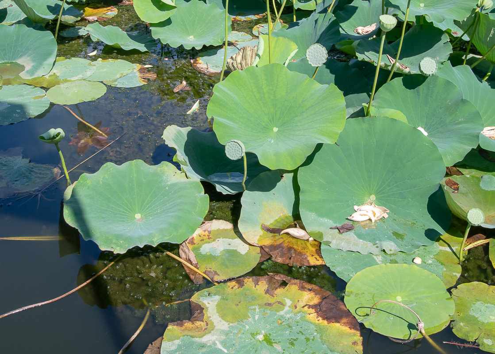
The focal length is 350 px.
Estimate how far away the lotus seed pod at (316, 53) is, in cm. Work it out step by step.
Endpoints: (316, 43), (316, 66)
Actual span ≈ 15.3 cm
Apparent span = 66 - 43 = 23 px
Distance from the camera = focal length · actual span / apparent span = 350 · 15.3 / 23 = 232.8 cm
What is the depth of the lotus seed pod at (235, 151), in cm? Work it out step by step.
Endpoints: (235, 139), (235, 160)
Actual span ≈ 11.2 cm
Apparent span = 160 - 139 = 21 px
Distance from the camera = focal length · actual span / apparent span = 350 · 11.2 / 21 = 186.7 cm
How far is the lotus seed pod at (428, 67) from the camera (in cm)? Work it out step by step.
Endpoints: (428, 56), (428, 76)
Actual span ≈ 13.0 cm
Apparent span = 76 - 56 = 20 px
Distance from the camera = focal length · actual span / apparent span = 350 · 13.0 / 20 = 227.5 cm
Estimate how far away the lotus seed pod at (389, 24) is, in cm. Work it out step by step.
Endpoints: (379, 22), (396, 22)
Actual span ≈ 10.2 cm
Apparent span = 396 - 379 = 17 px
Distance from the camera = focal length · actual span / apparent span = 350 · 10.2 / 17 = 210.0 cm
